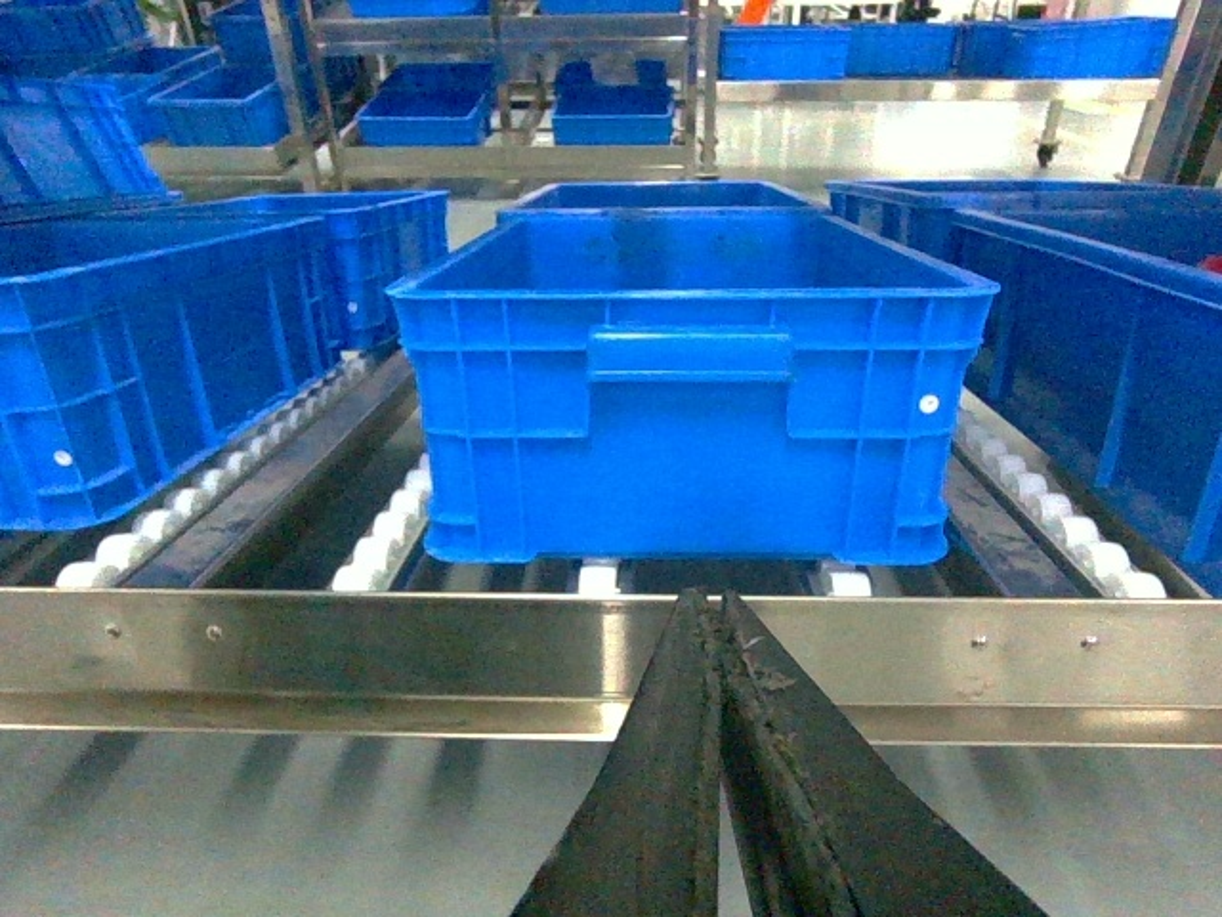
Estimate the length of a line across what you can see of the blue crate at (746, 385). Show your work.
Real span ≈ 28.9 cm
Endpoints: (418, 384), (959, 386)
Span in pixels = √((959 − 418)² + (386 − 384)²) = 541 px
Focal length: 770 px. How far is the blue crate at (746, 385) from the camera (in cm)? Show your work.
Distance = focal length × real span ÷ span in pixels = 770 × 28.9 ÷ 541 = 41.1 cm
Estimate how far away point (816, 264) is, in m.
0.78
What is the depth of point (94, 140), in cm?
112.1
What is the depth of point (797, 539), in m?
0.45
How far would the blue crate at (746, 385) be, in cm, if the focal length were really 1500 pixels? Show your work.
Distance = focal length × real span ÷ span in pixels = 1500 × 28.9 ÷ 541 = 80.1 cm
